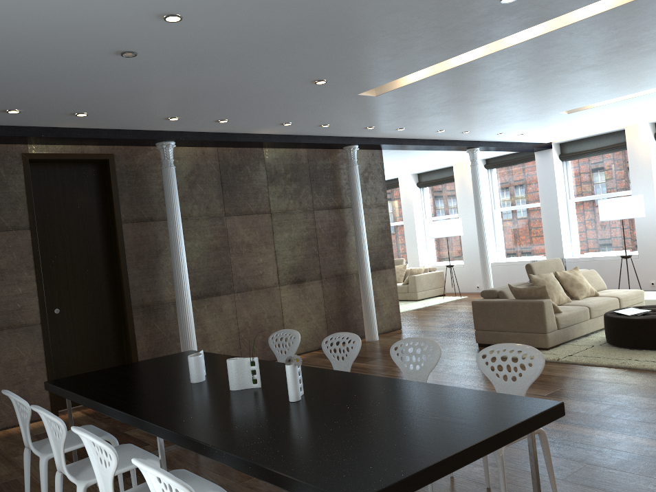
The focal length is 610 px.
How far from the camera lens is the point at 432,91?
6562 mm

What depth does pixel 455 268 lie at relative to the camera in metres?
14.4

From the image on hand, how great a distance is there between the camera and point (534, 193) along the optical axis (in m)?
13.1

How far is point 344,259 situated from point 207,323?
2.46 meters

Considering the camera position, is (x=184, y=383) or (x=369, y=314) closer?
(x=184, y=383)

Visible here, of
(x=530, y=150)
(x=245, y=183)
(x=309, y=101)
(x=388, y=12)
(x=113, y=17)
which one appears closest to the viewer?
(x=113, y=17)

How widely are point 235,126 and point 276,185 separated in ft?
4.77

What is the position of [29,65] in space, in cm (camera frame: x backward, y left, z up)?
(-430, 212, 128)

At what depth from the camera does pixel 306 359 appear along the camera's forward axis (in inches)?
321

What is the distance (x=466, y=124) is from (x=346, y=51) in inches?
177

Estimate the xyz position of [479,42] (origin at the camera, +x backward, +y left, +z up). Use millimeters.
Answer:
(-5016, -1237, 1659)

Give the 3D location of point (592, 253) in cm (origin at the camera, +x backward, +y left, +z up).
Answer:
(-1213, -522, -14)

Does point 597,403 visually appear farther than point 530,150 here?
No

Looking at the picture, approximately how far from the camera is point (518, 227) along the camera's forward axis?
1339 cm

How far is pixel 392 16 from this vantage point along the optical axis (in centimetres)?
417

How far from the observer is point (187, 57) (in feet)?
14.9

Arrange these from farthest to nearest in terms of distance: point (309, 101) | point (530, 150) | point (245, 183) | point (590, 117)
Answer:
1. point (530, 150)
2. point (590, 117)
3. point (245, 183)
4. point (309, 101)

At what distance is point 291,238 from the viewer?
336 inches

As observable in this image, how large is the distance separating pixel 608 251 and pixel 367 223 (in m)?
5.40

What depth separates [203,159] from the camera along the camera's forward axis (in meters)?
7.74

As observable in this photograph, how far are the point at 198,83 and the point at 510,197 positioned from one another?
32.0ft

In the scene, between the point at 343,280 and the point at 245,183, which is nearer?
the point at 245,183

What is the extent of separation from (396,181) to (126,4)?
42.1ft
